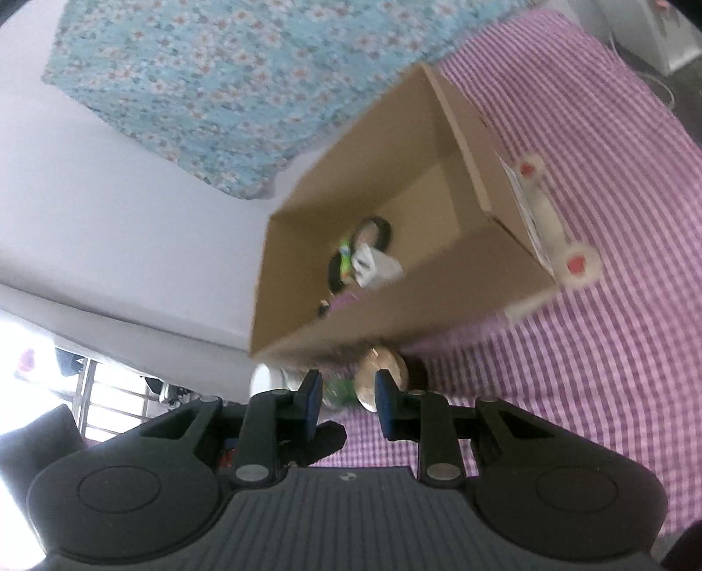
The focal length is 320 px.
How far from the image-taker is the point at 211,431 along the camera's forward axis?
0.239ft

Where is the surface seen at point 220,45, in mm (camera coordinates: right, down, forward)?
(-352, -701, 655)

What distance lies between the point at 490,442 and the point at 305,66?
0.976 meters

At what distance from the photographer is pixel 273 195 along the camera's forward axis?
47.90 inches

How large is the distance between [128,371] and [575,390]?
1.110 m

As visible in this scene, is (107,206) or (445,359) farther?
(107,206)

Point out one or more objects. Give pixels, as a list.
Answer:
- disc (392, 366)

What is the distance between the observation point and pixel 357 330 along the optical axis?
0.267 meters

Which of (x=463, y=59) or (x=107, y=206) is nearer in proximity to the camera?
(x=463, y=59)

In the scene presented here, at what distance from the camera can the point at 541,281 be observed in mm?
195

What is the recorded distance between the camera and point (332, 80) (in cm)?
78.9

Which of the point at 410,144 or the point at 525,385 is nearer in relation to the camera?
the point at 525,385

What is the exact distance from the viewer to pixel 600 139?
0.192m

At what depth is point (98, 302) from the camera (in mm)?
822

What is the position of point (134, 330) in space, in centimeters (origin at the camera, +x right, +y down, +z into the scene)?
(-70.6, 10.8, 91.9)

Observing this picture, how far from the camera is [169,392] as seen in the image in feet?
4.351

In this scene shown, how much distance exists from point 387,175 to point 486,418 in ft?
1.141

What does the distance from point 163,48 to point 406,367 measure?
103.5 cm
